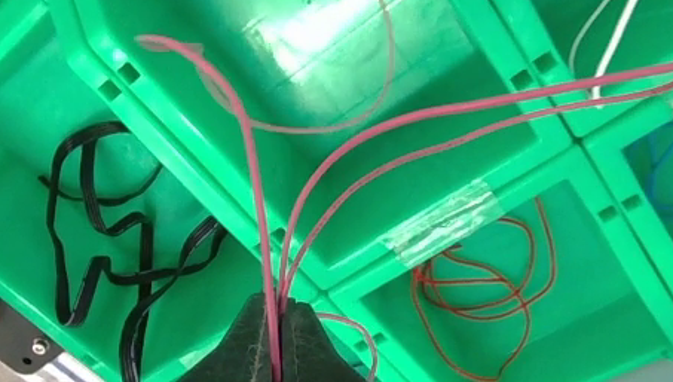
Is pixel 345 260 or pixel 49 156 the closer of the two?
pixel 345 260

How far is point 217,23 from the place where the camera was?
30.3 centimetres

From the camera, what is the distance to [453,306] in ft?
1.258

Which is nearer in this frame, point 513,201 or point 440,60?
point 513,201

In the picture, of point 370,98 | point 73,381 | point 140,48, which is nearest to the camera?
point 140,48

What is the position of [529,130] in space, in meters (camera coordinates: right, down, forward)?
(0.074, -0.023, 0.256)

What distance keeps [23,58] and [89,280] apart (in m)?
0.108

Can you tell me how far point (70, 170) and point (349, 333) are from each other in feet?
0.565

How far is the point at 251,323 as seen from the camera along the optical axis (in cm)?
12.0

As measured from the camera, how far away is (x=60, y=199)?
1.103 feet

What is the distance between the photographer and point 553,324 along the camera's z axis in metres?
0.394

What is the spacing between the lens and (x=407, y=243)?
27.1 centimetres

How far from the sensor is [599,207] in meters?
0.265

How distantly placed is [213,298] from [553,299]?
201 millimetres

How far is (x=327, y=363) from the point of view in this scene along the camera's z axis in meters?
0.100

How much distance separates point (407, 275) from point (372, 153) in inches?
3.27

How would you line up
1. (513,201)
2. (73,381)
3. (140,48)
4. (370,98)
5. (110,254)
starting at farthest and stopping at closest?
1. (73,381)
2. (110,254)
3. (370,98)
4. (513,201)
5. (140,48)

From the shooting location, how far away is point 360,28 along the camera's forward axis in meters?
0.307

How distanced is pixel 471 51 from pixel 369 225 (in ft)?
0.326

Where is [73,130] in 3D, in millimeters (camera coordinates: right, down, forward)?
(-137, -31, 326)

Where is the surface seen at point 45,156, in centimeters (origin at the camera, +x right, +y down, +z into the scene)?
(-15.5, -1.8, 33.3)

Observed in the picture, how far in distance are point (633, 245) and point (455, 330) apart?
0.453 ft

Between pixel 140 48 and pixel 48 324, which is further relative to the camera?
pixel 48 324
